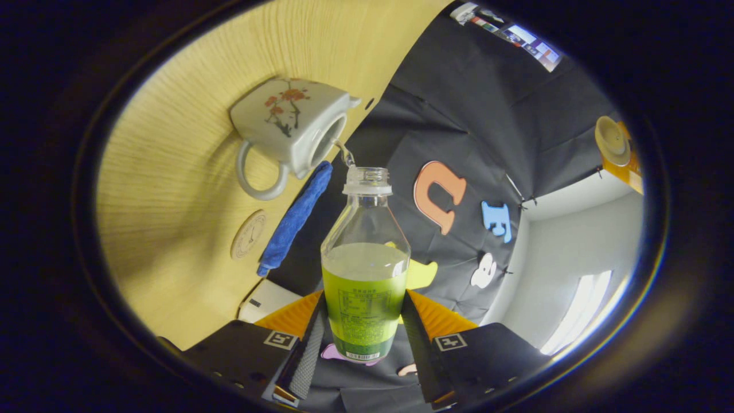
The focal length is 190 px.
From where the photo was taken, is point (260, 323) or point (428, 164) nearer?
point (260, 323)

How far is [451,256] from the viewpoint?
76.4cm

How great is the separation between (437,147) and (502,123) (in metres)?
0.401

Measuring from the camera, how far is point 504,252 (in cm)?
92.0

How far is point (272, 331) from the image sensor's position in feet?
0.212

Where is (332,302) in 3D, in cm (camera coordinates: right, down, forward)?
(-2.5, 7.3, 11.4)

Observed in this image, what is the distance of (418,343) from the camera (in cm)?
7.4

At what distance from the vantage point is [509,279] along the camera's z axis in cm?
108.6

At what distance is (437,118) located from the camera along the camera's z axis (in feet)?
2.610

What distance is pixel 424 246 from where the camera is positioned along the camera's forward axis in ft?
2.365

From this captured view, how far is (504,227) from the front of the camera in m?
0.946

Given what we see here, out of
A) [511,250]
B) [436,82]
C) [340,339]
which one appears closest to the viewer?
[340,339]

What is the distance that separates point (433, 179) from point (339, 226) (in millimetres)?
739

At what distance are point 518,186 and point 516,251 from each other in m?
0.555

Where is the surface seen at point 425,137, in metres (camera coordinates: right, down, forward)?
(0.267, -0.387, 0.771)

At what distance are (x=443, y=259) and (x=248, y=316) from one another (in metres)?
0.771

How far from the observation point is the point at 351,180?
0.395 feet

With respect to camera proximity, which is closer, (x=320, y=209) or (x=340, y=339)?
(x=340, y=339)

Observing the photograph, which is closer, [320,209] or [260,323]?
[260,323]

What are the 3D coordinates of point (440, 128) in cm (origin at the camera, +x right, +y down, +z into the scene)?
(36.5, -47.9, 80.3)

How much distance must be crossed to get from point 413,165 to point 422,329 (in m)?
0.737

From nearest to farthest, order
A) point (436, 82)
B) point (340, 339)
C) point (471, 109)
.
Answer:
point (340, 339) → point (436, 82) → point (471, 109)

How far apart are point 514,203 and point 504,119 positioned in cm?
72.7
